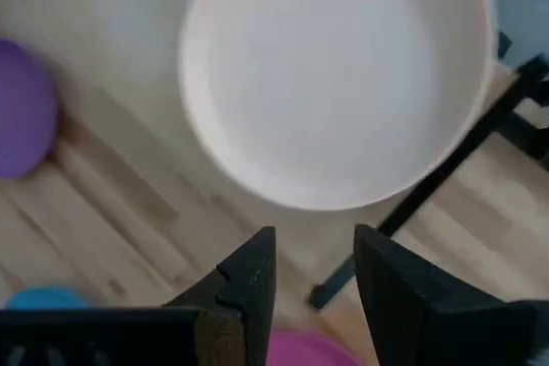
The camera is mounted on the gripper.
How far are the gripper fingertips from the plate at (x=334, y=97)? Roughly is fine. 0.14 meters
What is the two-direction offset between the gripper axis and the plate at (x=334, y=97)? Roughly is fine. right 0.02 meters, up 0.03 meters
